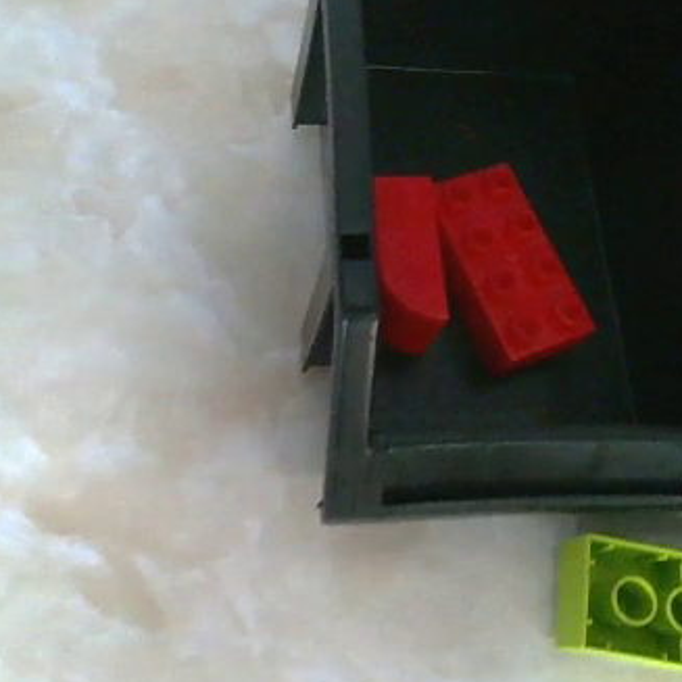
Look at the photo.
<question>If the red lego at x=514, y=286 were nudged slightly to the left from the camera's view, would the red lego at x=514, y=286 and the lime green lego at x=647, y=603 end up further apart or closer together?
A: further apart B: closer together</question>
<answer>A: further apart</answer>
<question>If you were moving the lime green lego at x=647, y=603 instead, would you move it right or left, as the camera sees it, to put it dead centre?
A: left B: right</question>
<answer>A: left</answer>
